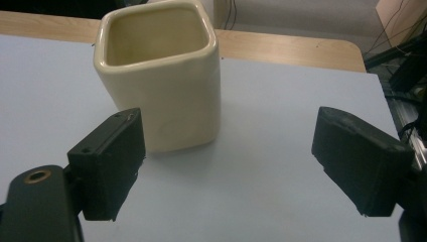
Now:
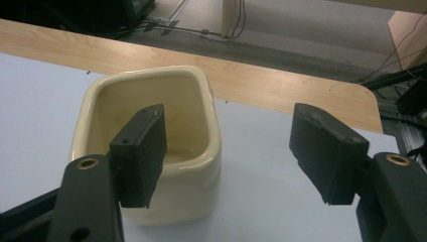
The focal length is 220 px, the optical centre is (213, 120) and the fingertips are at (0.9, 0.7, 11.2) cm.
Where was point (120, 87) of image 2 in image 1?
[130, 20]
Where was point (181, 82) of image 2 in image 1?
[183, 14]
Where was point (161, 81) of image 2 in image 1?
[166, 14]
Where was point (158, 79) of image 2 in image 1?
[163, 12]
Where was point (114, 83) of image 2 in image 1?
[125, 15]
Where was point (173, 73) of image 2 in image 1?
[176, 5]
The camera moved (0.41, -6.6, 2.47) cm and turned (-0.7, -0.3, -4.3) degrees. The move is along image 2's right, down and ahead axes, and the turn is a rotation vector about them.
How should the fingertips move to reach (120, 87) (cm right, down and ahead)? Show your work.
Match in image 1: (130, 20)
Lens distortion: small
Without the rotation = (130, 20) rotated by (0.7, 0.3, 4.3) degrees = (139, 11)
Parallax in y = 11 − 87 = -76 px
Pixels from centre = 11 − 120 = -109 px
Depth = (focal length × move down − pixels from centre × move ahead) / parallax = (220 × (-6.6) − (-109) × 2.47) / (-76) = (-1452 − (-269.23)) / (-76) = -1182.77 / (-76) = 15.6 cm
Right of the camera = (x − centre x) × depth / focal length = (120 − 213) × 15.6 / 220 = -6.6 cm
Down from the camera = (y − centre y) × depth / focal length = (87 − 120) × 15.6 / 220 = -2.3 cm
From the fingertips = (right, down, depth) − fingertips = (-6.6, -2.3, 15.6) − (0.9, 0.7, 11.2) = (-7.5, -3.0, 4.4) cm
Would the fingertips close on that exact spot? no
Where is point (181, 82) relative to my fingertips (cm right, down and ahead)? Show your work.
Match in image 1: (183, 14)
Lens distortion: small
Without the rotation = (183, 14) rotated by (0.7, 0.3, 4.3) degrees = (192, 9)
Parallax in y = 9 − 82 = -73 px
Pixels from centre = 9 − 120 = -111 px
Depth = (focal length × move down − pixels from centre × move ahead) / parallax = (220 × (-6.6) − (-111) × 2.47) / (-73) = (-1452 − (-274.17)) / (-73) = -1177.83 / (-73) = 16.1 cm
Right of the camera = (x − centre x) × depth / focal length = (181 − 213) × 16.1 / 220 = -2.3 cm
Down from the camera = (y − centre y) × depth / focal length = (82 − 120) × 16.1 / 220 = -2.8 cm
From the fingertips = (right, down, depth) − fingertips = (-2.3, -2.8, 16.1) − (0.9, 0.7, 11.2) = (-3.2, -3.5, 4.9) cm
Would the fingertips close on that exact spot? no
